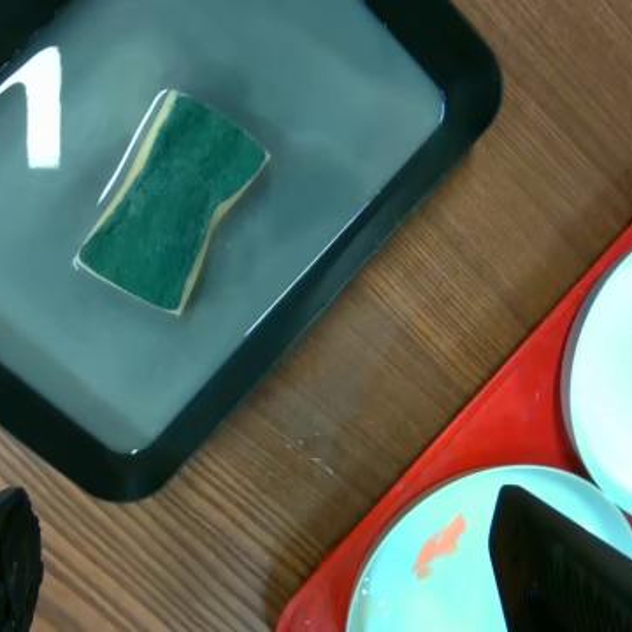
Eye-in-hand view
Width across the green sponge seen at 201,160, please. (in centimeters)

Best guess: 4.7 centimeters.

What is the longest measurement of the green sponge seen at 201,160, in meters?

I'd guess 0.087 meters.

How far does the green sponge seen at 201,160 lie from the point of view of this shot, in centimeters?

I'd say 25.1 centimeters.

